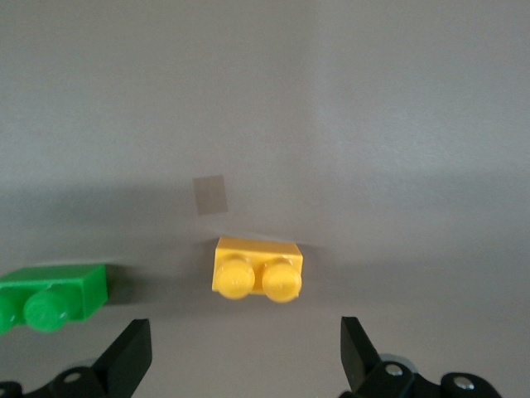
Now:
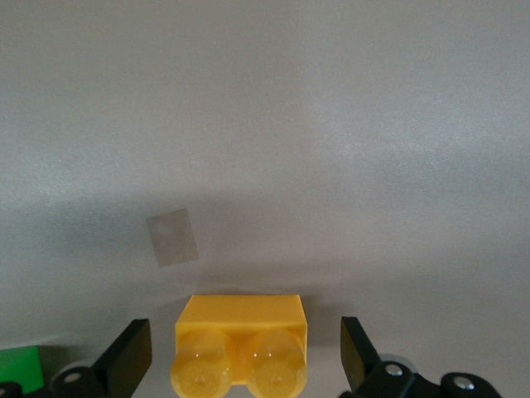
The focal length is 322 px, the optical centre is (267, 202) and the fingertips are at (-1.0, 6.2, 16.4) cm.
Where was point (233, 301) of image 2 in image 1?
[250, 242]
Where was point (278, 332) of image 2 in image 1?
[282, 260]
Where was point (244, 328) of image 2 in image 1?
[260, 256]
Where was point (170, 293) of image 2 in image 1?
[204, 234]
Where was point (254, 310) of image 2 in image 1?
[266, 248]
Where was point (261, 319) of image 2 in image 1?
[272, 252]
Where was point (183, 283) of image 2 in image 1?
[215, 228]
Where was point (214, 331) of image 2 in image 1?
[240, 256]
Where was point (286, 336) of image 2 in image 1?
[287, 263]
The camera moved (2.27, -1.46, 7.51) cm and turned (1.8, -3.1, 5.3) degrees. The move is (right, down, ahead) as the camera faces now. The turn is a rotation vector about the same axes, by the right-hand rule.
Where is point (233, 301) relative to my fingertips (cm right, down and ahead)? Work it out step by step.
In image 1: (250, 242)
Lens distortion: small
Corrected for the turn = (250, 242) rotated by (-1.8, 3.1, -5.3) degrees = (272, 253)
Shift in y = 253 - 301 = -48 px
Pixels from centre = 253 - 202 = 51 px
Depth = (focal length × move down - pixels from centre × move ahead) / shift = (322 × (-1.46) - 51 × 7.51) / (-48) = (-470.12 - 383.01) / (-48) = -853.13 / (-48) = 17.8 cm
Right of the camera = (x - centre x) × depth / focal length = (233 - 267) × 17.8 / 322 = -1.9 cm
Down from the camera = (y - centre y) × depth / focal length = (301 - 202) × 17.8 / 322 = 5.5 cm
From the fingertips = (right, down, depth) - fingertips = (-1.9, 5.5, 17.8) - (-1.0, 6.2, 16.4) = (-0.9, -0.7, 1.4) cm
Is that point where the fingertips would close? maybe
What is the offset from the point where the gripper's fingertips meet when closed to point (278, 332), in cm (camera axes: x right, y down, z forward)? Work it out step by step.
In image 1: (282, 260)
Lens distortion: small
Corrected for the turn = (282, 260) rotated by (-1.8, 3.1, -5.3) degrees = (305, 268)
Shift in y = 268 - 332 = -64 px
Pixels from centre = 268 - 202 = 66 px
Depth = (focal length × move down - pixels from centre × move ahead) / shift = (322 × (-1.46) - 66 × 7.51) / (-64) = (-470.12 - 495.66) / (-64) = -965.78 / (-64) = 15.1 cm
Right of the camera = (x - centre x) × depth / focal length = (278 - 267) × 15.1 / 322 = 0.5 cm
Down from the camera = (y - centre y) × depth / focal length = (332 - 202) × 15.1 / 322 = 6.1 cm
From the fingertips = (right, down, depth) - fingertips = (0.5, 6.1, 15.1) - (-1.0, 6.2, 16.4) = (1.5, -0.1, -1.3) cm
Is that point where the fingertips would close? yes
